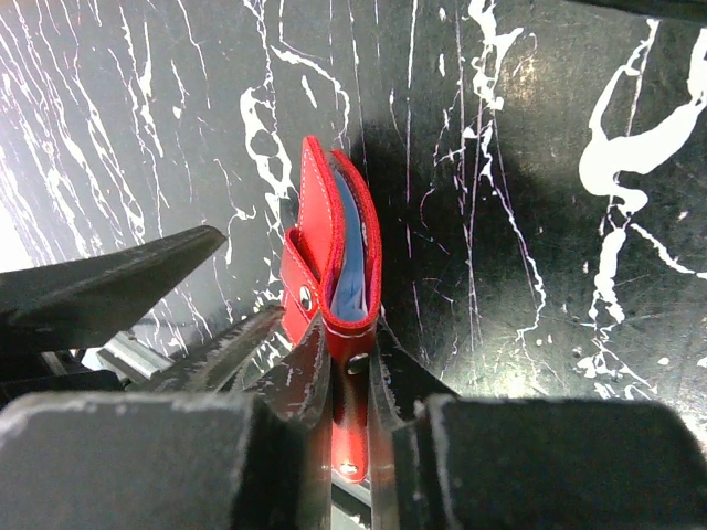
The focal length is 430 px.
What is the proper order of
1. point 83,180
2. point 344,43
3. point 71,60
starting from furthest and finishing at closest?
1. point 83,180
2. point 71,60
3. point 344,43

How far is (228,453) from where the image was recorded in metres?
0.034

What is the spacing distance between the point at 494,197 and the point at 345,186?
0.043 m

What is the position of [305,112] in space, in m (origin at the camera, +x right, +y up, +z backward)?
(-0.019, 0.056, -0.154)

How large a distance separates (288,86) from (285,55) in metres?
0.010

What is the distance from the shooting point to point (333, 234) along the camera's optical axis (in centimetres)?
11.7

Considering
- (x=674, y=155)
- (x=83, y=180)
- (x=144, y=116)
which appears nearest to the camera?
(x=674, y=155)

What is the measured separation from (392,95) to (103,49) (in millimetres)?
186

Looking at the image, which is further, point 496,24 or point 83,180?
point 83,180

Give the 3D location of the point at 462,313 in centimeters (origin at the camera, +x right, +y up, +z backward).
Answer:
(3.5, -1.5, -14.7)

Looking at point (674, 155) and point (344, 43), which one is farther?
point (344, 43)

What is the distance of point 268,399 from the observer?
7.8 cm

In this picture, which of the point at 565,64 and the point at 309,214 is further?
the point at 309,214

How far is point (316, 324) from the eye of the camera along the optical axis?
131 mm

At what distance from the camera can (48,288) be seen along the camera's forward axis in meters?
0.144

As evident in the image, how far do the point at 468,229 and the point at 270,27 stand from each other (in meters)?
0.098

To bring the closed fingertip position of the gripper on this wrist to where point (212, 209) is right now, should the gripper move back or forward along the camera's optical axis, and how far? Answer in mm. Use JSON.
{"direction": "forward", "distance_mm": 73}

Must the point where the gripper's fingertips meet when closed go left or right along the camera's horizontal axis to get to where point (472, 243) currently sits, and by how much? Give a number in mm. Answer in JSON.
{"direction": "right", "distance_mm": 37}

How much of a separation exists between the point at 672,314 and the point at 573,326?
0.95 inches

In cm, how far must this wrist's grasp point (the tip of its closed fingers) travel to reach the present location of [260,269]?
8.5

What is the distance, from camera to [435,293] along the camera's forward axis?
0.493 feet

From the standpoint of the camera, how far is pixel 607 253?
4.29 inches

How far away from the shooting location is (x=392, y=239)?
15.3cm

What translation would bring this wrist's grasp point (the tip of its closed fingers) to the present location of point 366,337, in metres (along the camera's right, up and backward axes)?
(0.004, 0.003, 0.047)

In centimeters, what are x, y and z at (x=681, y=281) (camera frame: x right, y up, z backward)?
(7.6, -0.3, -10.1)

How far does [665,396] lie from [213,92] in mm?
193

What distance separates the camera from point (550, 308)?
12.5cm
